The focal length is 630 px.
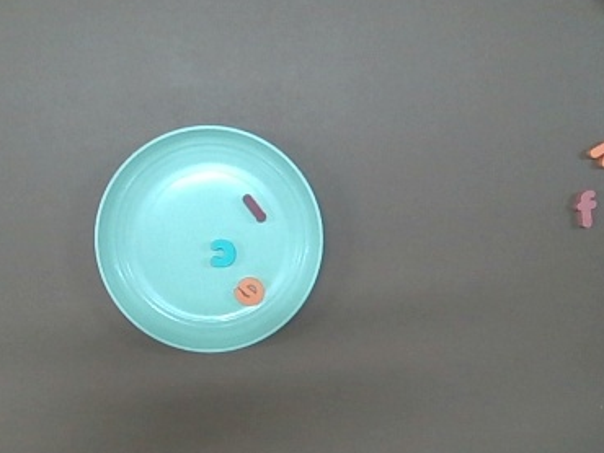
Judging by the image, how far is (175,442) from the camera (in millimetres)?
577

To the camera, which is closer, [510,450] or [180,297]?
[180,297]

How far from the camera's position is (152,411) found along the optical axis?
57.3 centimetres

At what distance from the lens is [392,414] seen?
59.9cm

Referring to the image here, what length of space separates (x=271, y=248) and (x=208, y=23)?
204 mm

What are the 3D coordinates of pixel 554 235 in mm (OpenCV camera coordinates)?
(227, 9, 603)

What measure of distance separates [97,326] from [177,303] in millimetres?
79

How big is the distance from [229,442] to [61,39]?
39.6cm

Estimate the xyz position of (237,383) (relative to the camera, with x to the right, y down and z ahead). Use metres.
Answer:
(-0.060, 0.147, 0.580)

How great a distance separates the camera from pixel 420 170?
1.917ft

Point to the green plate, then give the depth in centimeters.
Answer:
(144,282), 55.4 centimeters

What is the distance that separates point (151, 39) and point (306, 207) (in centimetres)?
19.9

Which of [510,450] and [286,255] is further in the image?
[510,450]

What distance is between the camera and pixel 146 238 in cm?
55.3

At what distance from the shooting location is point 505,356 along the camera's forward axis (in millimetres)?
607

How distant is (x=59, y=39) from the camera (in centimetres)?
53.9

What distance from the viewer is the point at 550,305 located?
1.993ft

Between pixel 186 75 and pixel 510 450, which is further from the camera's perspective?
pixel 510 450
